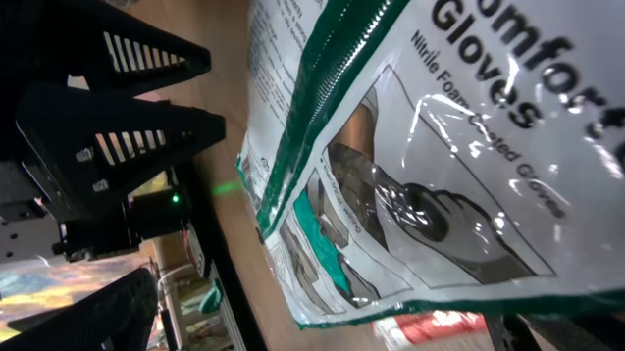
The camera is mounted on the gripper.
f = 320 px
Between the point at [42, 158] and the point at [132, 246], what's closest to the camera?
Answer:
point at [42, 158]
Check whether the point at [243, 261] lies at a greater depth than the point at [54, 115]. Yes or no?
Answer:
Yes.
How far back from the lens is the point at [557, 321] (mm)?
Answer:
64
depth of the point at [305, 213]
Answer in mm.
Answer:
123
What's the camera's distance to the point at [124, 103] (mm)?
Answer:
129
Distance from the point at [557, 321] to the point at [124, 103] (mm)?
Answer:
155
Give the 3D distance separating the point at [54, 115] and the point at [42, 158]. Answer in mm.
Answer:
17
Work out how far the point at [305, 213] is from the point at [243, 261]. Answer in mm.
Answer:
248
